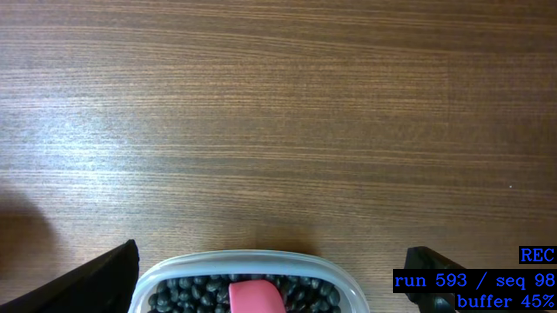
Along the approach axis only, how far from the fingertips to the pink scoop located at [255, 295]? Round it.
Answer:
approximately 6 centimeters
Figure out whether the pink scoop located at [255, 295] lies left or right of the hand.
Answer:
left
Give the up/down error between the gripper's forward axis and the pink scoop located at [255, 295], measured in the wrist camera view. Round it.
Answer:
9 centimeters down
